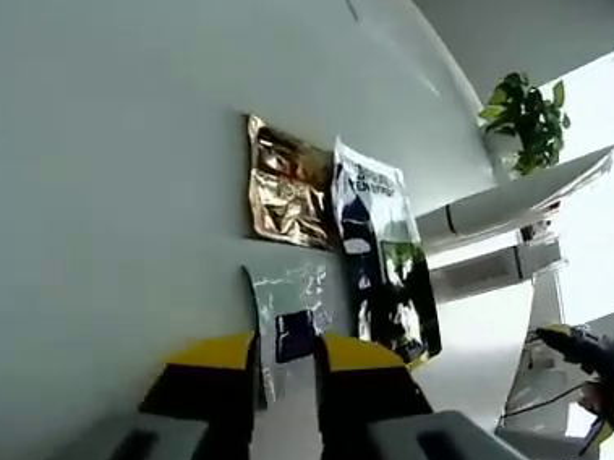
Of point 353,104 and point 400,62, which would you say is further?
point 400,62

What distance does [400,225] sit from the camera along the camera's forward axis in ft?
0.82

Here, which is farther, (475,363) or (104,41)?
(475,363)

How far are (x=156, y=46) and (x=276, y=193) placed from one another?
89 mm

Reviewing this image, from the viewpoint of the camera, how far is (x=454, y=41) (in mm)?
2329

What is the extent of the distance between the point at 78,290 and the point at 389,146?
268mm

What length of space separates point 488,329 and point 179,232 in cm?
45.7

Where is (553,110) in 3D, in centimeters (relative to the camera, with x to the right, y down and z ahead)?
(82.7, -35.1, 86.3)

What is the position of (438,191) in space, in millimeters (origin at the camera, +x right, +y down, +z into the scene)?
(151, -40, 371)

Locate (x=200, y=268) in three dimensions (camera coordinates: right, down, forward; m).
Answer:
(-0.039, 0.015, 0.121)

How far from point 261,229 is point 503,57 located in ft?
9.30

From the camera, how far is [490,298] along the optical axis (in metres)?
0.47

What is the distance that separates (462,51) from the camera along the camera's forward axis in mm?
2305

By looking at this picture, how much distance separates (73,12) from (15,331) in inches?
4.84

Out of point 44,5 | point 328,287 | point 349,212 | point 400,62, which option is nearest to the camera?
point 44,5

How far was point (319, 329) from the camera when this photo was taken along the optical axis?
161 mm

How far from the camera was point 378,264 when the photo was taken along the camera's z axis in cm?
20.7

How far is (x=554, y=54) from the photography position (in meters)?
1.84

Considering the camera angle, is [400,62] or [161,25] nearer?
[161,25]

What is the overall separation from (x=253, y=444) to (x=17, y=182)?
126mm

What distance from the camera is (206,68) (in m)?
0.15

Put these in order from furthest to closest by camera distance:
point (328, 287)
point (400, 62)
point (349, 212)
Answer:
1. point (400, 62)
2. point (349, 212)
3. point (328, 287)

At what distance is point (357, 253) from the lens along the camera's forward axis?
194 millimetres
